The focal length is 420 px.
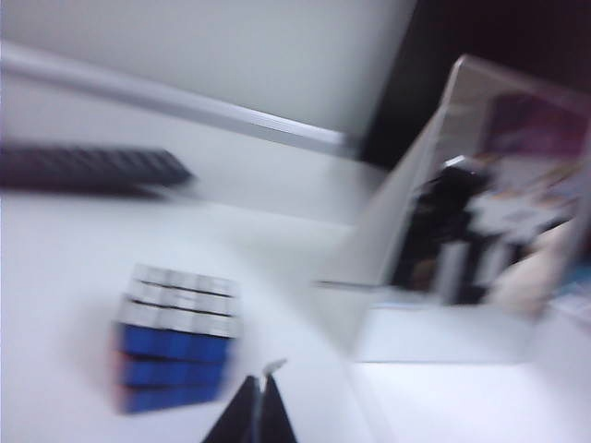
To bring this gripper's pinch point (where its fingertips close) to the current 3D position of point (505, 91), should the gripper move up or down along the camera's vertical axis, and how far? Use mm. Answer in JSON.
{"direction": "up", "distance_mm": 135}

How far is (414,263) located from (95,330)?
0.228 m

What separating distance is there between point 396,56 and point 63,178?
1.380 ft

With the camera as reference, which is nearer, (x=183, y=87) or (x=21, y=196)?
(x=21, y=196)

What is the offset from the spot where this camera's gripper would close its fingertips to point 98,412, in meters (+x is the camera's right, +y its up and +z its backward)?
(-0.098, -0.062, -0.126)

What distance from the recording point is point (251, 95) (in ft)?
1.917

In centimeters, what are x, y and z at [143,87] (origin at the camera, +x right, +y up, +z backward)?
(-20.0, 16.9, -52.6)

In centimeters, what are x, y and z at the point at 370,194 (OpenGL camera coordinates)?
(10.7, 4.5, -66.3)

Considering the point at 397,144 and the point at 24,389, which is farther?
the point at 397,144

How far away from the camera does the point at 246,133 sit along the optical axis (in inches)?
22.70

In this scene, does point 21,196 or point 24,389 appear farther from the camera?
point 21,196

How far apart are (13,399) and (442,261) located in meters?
0.290

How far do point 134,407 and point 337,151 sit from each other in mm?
460

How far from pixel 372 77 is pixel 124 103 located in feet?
1.114

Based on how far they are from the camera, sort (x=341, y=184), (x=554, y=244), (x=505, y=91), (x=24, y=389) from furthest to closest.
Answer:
1. (x=341, y=184)
2. (x=554, y=244)
3. (x=505, y=91)
4. (x=24, y=389)

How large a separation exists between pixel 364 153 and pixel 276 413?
533 millimetres

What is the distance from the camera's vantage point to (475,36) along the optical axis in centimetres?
52.8

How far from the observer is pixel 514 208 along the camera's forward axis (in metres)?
0.346

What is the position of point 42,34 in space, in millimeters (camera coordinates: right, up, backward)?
(-304, 220, -489)

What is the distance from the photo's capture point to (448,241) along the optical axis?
1.080ft

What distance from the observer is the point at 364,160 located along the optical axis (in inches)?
23.36

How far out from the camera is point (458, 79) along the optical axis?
0.293 m

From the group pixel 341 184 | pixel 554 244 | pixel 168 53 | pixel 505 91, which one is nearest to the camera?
pixel 505 91

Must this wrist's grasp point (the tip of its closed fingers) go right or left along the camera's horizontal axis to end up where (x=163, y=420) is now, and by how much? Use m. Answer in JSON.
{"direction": "left", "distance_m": 0.067}

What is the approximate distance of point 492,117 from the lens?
0.315 m

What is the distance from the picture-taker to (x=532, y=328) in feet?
1.310

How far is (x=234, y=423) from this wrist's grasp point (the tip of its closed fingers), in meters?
0.016
